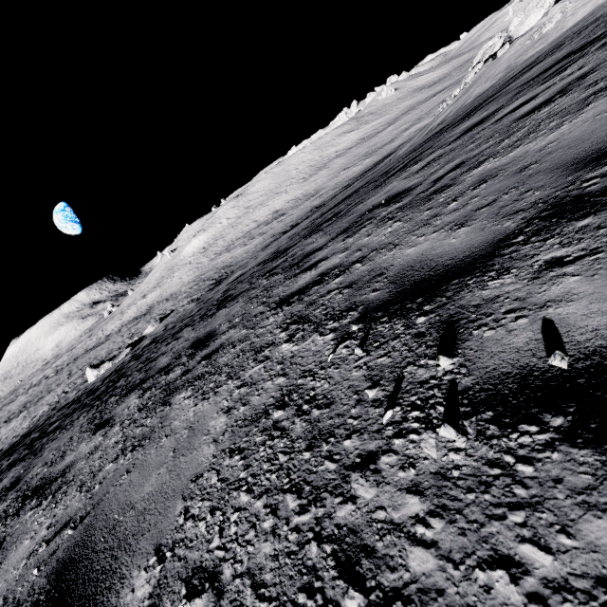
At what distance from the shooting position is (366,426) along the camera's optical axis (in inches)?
48.8

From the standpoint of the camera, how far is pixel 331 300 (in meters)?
2.83

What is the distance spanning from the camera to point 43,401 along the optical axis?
1449 inches

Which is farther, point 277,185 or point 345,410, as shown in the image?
point 277,185

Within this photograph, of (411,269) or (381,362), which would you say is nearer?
(381,362)

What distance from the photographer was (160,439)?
8.57ft

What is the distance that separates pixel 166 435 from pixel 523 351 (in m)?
2.66

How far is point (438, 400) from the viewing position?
3.67 feet

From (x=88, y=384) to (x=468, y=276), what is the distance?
97.1 feet

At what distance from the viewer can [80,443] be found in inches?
185

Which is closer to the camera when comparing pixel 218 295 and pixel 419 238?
pixel 419 238

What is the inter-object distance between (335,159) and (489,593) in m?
63.0

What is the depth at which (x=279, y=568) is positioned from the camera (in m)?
0.97

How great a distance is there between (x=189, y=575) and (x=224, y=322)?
4550 mm

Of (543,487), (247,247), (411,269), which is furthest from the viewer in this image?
(247,247)

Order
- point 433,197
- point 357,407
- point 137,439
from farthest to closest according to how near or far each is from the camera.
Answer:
point 433,197 > point 137,439 > point 357,407

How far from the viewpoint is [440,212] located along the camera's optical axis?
294 cm

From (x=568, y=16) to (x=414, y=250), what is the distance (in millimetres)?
12197

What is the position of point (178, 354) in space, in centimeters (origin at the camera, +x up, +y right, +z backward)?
(-98, -241, -587)

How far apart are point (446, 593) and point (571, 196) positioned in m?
2.00

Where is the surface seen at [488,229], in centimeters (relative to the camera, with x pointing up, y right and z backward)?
(48, 122, -200)

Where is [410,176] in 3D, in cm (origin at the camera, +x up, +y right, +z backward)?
(250, 210, -598)

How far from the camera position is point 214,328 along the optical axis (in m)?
5.70
